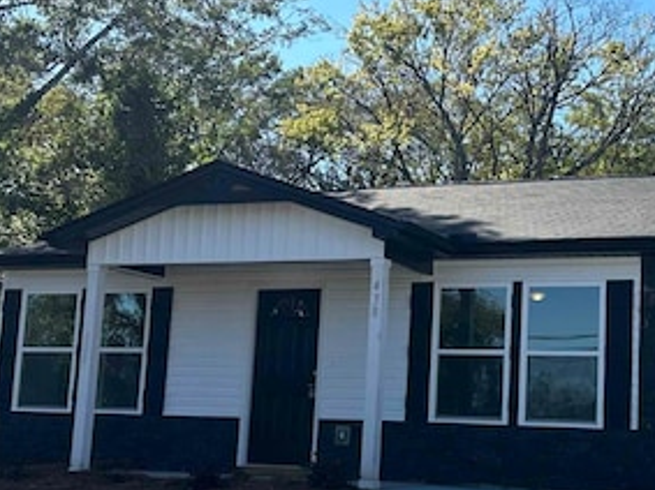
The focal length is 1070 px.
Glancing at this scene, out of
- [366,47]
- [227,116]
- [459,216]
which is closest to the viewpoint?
[459,216]

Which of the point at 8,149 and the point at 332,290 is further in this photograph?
the point at 8,149

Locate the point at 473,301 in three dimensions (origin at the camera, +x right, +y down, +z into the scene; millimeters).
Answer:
(1635, 636, 11876)

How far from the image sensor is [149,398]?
13.9m

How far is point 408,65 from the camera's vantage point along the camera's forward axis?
3306cm

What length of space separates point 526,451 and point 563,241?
2.30 metres

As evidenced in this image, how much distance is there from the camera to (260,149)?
110 feet

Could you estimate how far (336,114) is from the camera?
3276 centimetres

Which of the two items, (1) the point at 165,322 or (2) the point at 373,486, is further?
(1) the point at 165,322

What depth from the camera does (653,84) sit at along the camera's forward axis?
31538mm

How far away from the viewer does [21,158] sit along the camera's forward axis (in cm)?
2469

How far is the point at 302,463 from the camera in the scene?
12939mm

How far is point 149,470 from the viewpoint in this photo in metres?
13.7

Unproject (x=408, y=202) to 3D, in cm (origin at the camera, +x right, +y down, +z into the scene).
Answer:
(113, -59, 1480)

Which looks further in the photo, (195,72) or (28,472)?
(195,72)

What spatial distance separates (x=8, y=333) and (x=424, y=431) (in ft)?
20.8

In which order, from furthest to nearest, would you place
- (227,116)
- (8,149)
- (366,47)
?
(366,47), (227,116), (8,149)

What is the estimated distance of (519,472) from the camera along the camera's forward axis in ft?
37.1

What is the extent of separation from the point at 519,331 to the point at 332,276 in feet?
8.14

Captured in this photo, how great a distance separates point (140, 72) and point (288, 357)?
10.2m

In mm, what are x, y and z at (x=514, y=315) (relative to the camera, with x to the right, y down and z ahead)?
(2057, 775, 11576)

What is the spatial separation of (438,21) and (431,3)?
1.96 ft

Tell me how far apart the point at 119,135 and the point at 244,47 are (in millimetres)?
3881
